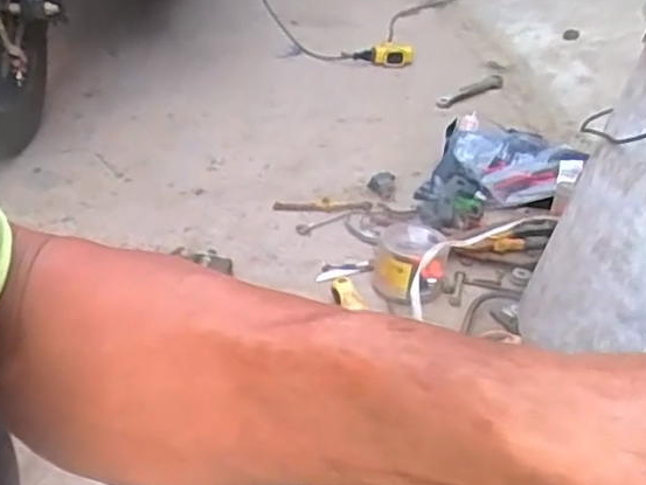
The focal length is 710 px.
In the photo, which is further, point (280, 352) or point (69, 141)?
point (69, 141)

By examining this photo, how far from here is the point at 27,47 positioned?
119.9 centimetres

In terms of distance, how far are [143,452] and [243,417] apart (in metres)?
0.04

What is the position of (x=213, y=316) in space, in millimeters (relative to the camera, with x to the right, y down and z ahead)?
(-39, 26, 250)

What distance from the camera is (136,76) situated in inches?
61.05

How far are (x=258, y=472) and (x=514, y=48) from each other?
154.8 centimetres

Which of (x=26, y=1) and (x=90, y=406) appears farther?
(x=26, y=1)

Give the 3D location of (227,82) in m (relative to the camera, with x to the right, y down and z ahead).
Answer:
(-0.202, -0.336, 1.489)

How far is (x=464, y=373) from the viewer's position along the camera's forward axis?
0.20 meters

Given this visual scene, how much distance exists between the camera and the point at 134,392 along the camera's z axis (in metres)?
0.25

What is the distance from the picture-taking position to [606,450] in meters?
0.17

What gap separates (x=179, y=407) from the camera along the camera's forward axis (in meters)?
0.25

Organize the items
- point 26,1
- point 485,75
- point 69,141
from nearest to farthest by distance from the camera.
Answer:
point 26,1 < point 69,141 < point 485,75

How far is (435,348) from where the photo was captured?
8.13 inches

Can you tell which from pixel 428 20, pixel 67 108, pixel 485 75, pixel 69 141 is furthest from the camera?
pixel 428 20

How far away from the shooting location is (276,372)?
23.0cm

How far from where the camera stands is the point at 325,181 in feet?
3.84

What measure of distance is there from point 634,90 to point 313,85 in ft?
3.31

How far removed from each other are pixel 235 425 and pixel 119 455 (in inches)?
2.03

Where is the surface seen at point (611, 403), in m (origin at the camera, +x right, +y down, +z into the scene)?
(0.071, 0.040, 0.179)

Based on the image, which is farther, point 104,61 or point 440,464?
point 104,61

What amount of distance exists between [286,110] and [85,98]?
414 mm

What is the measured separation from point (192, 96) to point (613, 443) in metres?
1.32
